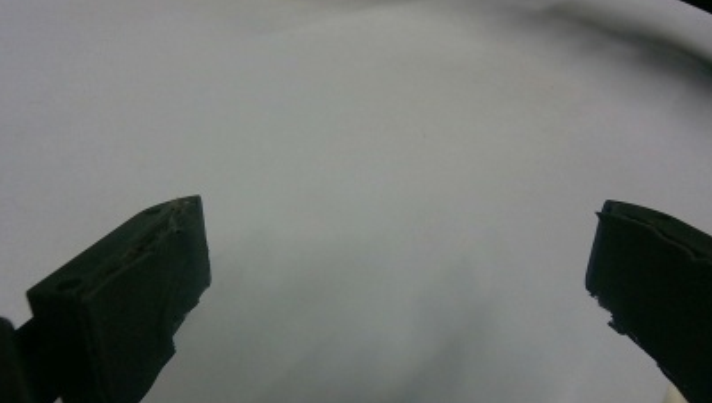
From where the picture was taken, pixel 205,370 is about 12.6 centimetres away.
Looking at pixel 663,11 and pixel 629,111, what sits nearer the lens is pixel 629,111.
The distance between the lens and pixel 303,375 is 13.0 centimetres.
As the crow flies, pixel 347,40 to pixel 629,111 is 21.0 centimetres.
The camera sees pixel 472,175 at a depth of 20.5 centimetres.
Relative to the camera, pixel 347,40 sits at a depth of 27.3 centimetres.
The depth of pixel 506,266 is 17.1 centimetres.
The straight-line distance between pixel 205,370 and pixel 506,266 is 12.7 centimetres.
